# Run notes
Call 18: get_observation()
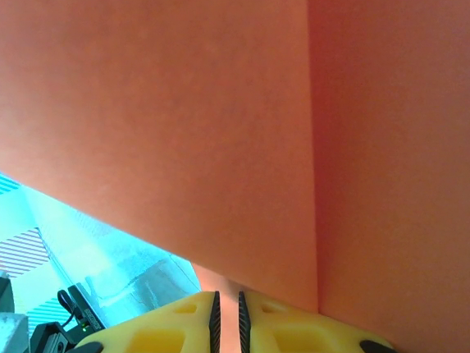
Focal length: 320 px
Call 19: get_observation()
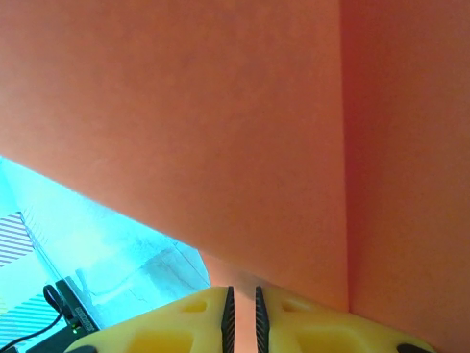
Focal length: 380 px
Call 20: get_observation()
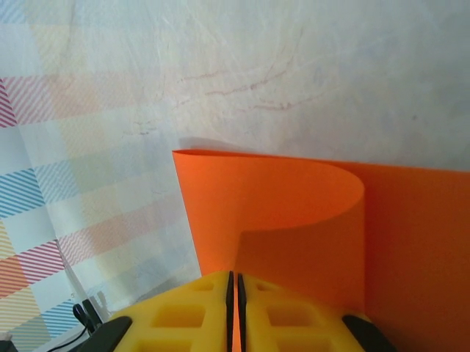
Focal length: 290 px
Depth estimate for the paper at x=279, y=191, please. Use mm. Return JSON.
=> {"estimate_mm": 69}
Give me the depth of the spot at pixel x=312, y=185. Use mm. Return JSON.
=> {"estimate_mm": 62}
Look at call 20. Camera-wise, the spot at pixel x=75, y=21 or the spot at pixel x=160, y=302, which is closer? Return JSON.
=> {"estimate": "spot at pixel x=160, y=302"}
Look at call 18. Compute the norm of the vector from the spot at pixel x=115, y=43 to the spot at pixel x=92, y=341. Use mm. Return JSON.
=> {"estimate_mm": 59}
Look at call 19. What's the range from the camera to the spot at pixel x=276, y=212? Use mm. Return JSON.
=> {"estimate_mm": 75}
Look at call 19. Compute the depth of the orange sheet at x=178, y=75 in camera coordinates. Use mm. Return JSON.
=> {"estimate_mm": 68}
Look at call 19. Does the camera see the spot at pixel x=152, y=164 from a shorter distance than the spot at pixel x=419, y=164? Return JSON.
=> {"estimate": false}
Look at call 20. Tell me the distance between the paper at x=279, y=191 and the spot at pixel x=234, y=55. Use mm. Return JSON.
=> {"estimate_mm": 35}
